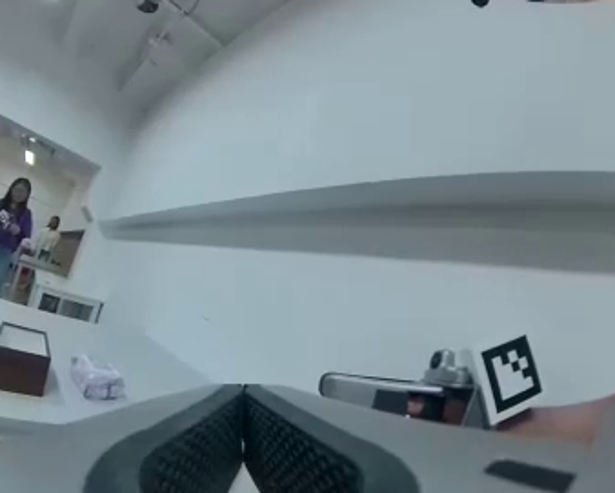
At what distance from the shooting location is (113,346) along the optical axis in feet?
3.05

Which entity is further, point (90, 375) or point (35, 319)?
point (35, 319)

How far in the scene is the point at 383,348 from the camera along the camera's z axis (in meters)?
0.74

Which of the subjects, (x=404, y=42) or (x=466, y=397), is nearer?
(x=466, y=397)

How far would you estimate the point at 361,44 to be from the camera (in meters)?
0.99

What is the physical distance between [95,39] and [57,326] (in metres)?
3.23

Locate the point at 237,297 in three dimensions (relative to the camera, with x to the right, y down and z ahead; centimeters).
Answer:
(-28.3, 21.3, 109.3)

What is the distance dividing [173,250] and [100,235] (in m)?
1.83

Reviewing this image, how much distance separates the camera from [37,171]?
445.6 cm

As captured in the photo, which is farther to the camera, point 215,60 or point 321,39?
point 215,60

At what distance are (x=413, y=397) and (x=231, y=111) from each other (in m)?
1.55

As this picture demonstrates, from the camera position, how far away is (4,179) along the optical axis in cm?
391.4

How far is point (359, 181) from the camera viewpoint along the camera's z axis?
0.77 metres

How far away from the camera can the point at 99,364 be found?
21.42 inches

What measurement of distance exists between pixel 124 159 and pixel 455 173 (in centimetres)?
337.5

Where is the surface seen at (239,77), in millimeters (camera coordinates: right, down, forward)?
(-388, -1085, 1540)

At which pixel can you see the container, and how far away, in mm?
[19, 361], 332 mm

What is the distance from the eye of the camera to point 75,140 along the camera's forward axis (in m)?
2.32
